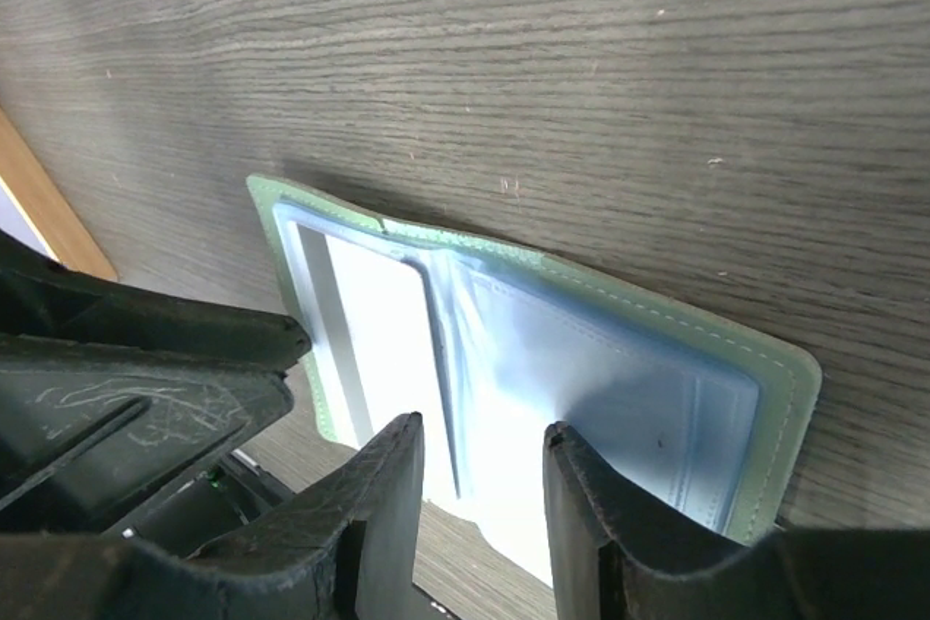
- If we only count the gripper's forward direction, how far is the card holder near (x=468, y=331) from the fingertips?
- Roughly 0.9in ahead of the tips.
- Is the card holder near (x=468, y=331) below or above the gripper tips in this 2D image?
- In the 2D image, the card holder near (x=468, y=331) is above the gripper tips.
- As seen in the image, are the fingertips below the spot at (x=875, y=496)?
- No.
